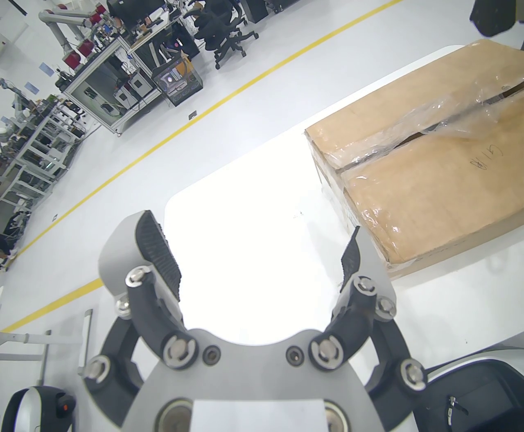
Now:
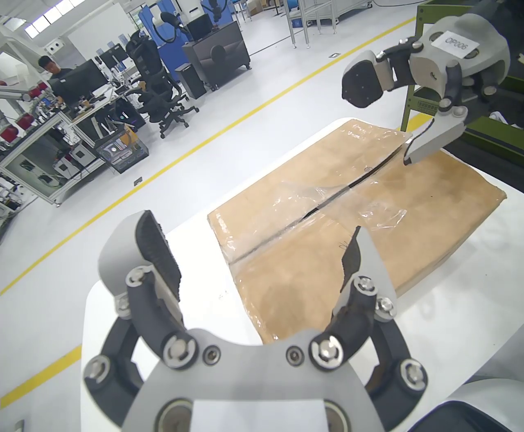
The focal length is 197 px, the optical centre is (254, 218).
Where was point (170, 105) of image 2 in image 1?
[228, 29]
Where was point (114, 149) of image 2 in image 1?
[170, 79]
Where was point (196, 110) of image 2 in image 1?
[255, 36]
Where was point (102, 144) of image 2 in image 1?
[159, 73]
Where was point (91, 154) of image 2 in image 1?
[148, 84]
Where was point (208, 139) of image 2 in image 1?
[267, 71]
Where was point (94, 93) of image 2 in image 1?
[150, 16]
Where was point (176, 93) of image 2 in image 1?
[235, 15]
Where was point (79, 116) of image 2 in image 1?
[137, 41]
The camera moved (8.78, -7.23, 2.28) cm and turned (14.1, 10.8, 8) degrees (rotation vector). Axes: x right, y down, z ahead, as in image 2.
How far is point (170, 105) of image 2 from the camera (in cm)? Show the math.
Match in image 1: (228, 29)
Lens distortion: too large to triangulate
Estimated depth ≈ 258.2 cm
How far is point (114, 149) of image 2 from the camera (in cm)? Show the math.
Match in image 1: (170, 79)
Lens distortion: too large to triangulate
Estimated depth ≈ 242.8 cm
